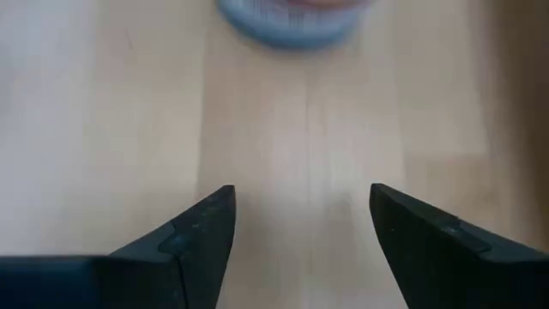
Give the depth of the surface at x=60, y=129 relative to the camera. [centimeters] It's roughly 11 centimeters from the lens.
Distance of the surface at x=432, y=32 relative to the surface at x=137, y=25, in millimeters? Estimated: 157 millimeters.
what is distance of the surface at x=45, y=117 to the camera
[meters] That's 0.11 meters.
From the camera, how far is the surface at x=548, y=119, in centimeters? 16 centimeters from the camera.
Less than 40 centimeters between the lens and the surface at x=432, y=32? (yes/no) yes
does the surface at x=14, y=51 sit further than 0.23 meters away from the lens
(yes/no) no
